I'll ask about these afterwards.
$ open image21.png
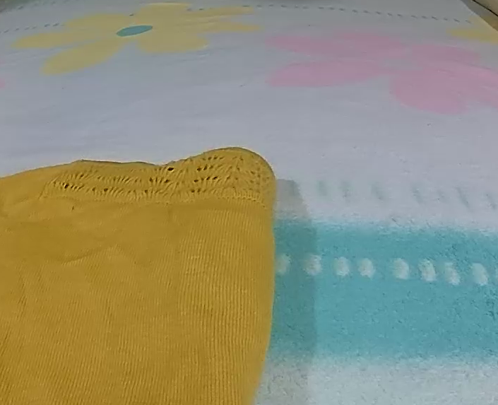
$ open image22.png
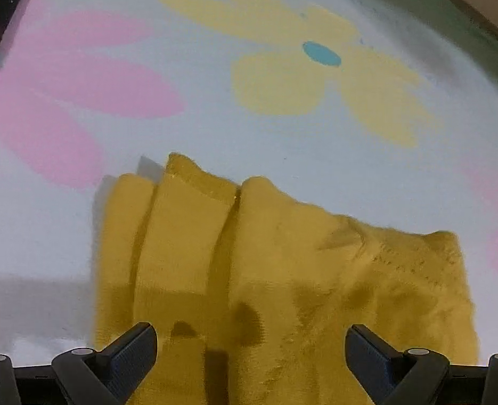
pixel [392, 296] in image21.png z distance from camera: 28.4 cm
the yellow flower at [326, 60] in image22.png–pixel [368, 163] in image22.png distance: 13.6 cm
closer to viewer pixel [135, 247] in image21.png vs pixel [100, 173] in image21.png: pixel [135, 247] in image21.png
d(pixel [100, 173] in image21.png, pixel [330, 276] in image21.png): 16.3 cm
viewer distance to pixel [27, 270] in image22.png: 17.0 cm
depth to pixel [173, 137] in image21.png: 44.3 cm
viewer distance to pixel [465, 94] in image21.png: 50.4 cm
